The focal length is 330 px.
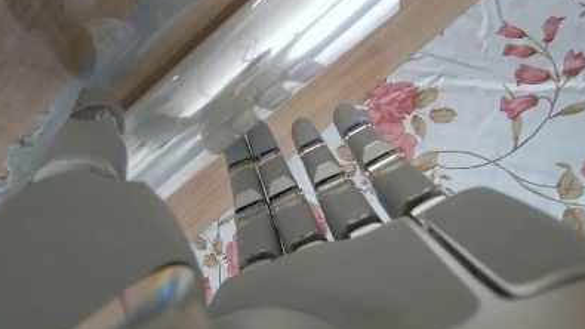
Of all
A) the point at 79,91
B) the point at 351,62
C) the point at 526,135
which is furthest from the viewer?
the point at 526,135

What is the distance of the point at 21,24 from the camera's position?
0.325ft

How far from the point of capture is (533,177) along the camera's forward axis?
1.049ft

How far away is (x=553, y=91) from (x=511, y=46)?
52 mm

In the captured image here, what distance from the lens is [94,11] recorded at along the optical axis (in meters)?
0.111

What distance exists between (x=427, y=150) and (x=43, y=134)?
0.324m

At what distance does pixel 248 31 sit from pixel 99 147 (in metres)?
0.082

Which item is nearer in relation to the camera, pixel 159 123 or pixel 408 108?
pixel 159 123

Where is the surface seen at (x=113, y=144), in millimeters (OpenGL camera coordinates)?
(-51, 5, -88)

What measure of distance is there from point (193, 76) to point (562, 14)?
35.5cm

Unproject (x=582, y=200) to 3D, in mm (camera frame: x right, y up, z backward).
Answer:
(244, -28, -307)

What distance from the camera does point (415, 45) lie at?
343mm

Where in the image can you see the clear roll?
[282, 27]

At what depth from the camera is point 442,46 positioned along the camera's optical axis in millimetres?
356

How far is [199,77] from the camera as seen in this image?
142 millimetres

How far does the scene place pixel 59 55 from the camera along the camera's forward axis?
115 millimetres

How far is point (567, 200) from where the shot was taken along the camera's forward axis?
1.018 feet

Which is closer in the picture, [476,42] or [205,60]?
[205,60]
